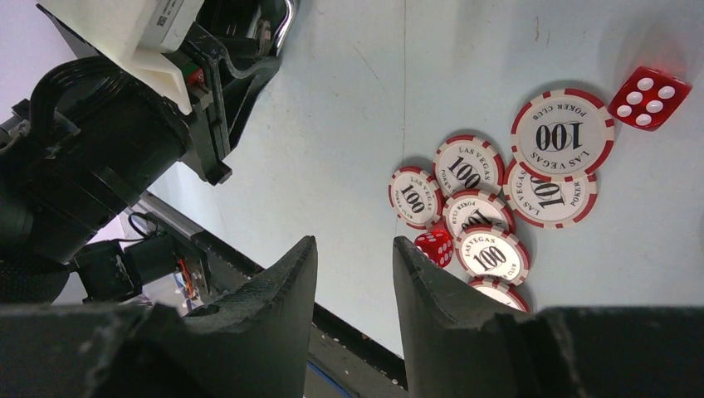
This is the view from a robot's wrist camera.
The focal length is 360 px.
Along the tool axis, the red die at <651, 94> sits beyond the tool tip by 2.2 cm.
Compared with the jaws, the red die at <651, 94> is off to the right.
